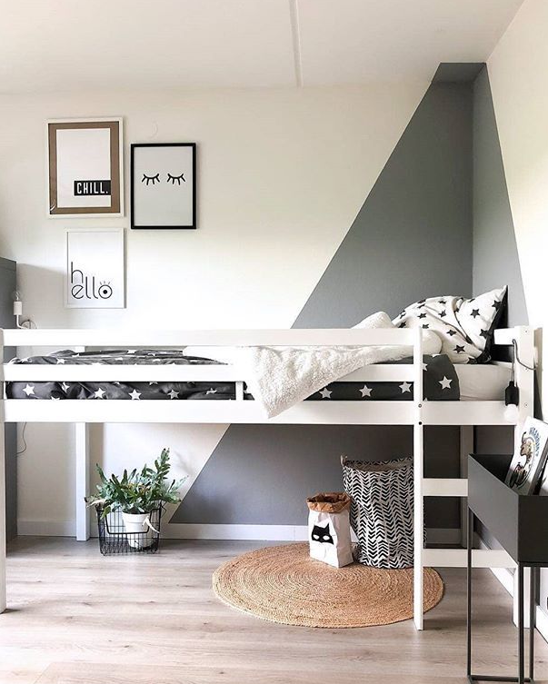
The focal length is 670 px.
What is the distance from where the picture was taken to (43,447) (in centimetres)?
345

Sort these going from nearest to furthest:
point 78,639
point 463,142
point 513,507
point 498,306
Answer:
point 513,507
point 78,639
point 498,306
point 463,142

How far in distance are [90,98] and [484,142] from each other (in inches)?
76.1

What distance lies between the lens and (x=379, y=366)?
2.36 meters

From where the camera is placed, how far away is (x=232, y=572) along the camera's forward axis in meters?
2.83

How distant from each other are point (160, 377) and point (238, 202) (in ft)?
4.16

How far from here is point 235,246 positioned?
335cm

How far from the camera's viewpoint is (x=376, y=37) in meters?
2.79

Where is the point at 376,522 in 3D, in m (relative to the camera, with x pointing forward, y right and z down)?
(2.84, 0.43, 0.76)

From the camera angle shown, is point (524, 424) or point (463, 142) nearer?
point (524, 424)

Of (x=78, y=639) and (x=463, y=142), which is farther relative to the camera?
(x=463, y=142)

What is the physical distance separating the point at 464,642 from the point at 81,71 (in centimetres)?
287

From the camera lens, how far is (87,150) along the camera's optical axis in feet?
11.1

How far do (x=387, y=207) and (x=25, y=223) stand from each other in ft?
5.97

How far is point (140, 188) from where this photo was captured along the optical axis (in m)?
3.36

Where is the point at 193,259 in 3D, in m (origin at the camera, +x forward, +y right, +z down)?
(3.37, -0.40, -0.41)

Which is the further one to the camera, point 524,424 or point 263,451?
point 263,451

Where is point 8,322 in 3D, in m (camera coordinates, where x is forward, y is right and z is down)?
(3.31, -1.30, -0.10)

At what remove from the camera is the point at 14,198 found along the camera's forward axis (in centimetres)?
342

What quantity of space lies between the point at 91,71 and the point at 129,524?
6.95 ft

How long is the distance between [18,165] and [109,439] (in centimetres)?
146

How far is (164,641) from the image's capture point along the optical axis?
2.19 meters

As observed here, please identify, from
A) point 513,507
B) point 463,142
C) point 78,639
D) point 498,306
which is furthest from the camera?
point 463,142
